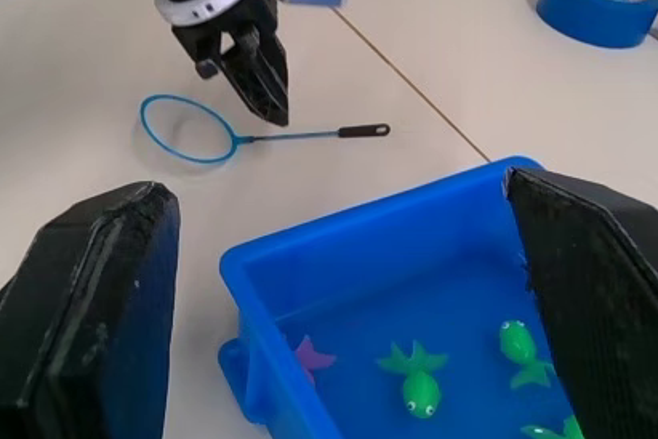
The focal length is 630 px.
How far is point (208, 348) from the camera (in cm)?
31.7
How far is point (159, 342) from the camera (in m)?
0.082
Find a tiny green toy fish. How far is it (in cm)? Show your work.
Pixel: (420, 390)
Edges: (392, 348), (440, 397)
Apparent span = √((440 − 392)² + (397 − 348)²) = 69 px
Physical span ≈ 3.4 cm
Depth = focal length × physical span ÷ apparent span = 630 × 3.4 ÷ 69 = 31.0 cm
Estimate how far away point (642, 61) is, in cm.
63.9
